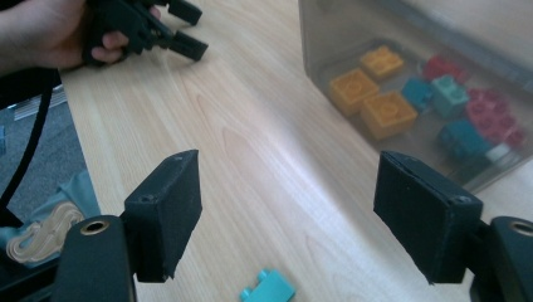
The estimated width of the blue brick seen at x=450, y=96 is 21 mm.
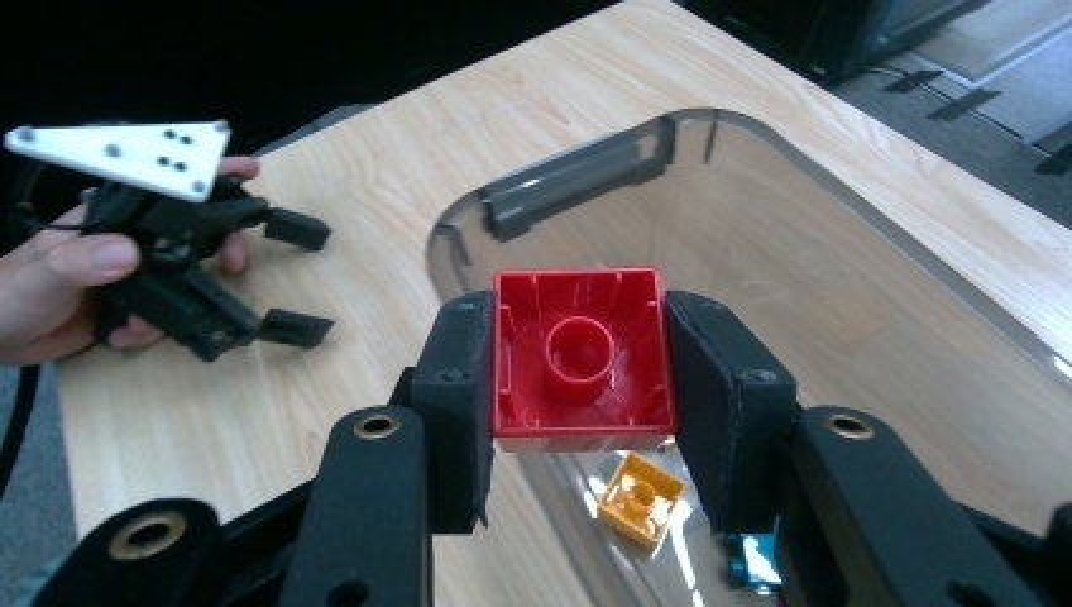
The estimated width of the orange hollow plastic brick seen at x=645, y=489 is 32 mm.
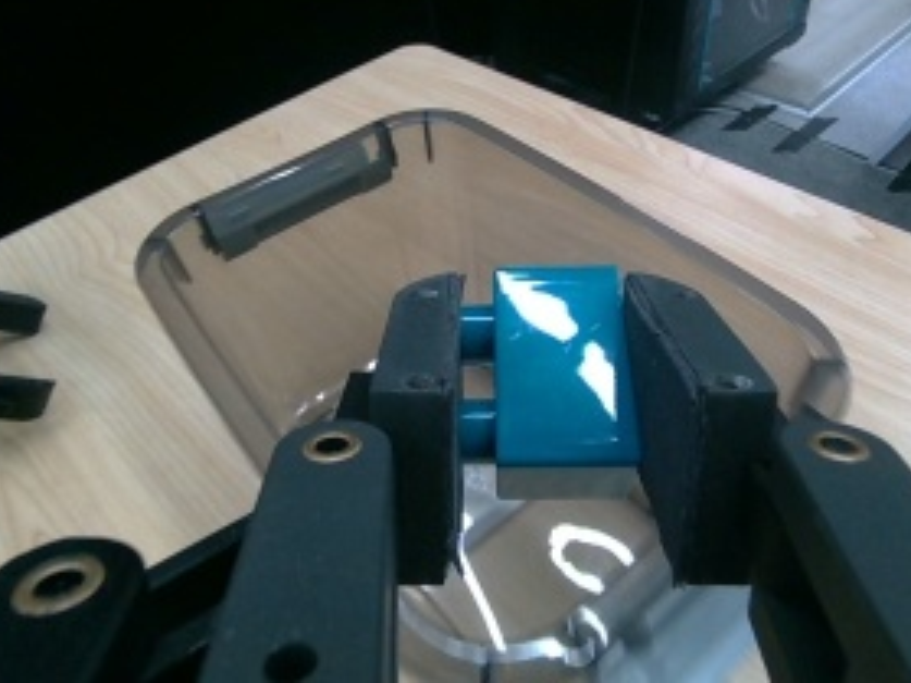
The estimated width of the blue block seen at x=566, y=410 is 17 mm.
